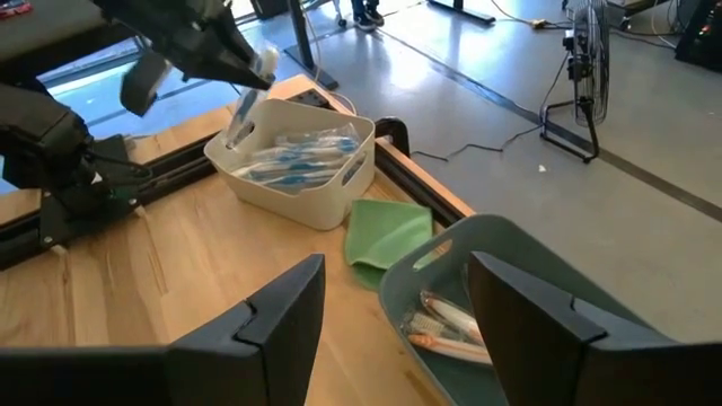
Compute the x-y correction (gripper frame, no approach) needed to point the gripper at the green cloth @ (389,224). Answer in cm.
Right by 1.5 centimetres and down by 11.9 centimetres.
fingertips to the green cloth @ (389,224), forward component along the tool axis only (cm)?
Roughly 29.5 centimetres.
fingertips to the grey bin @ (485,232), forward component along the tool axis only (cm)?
Roughly 21.7 centimetres.
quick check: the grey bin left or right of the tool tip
Right.
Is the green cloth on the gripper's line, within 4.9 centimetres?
No.
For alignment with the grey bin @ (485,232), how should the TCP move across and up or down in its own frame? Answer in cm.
Right by 10.1 centimetres and down by 9.2 centimetres.
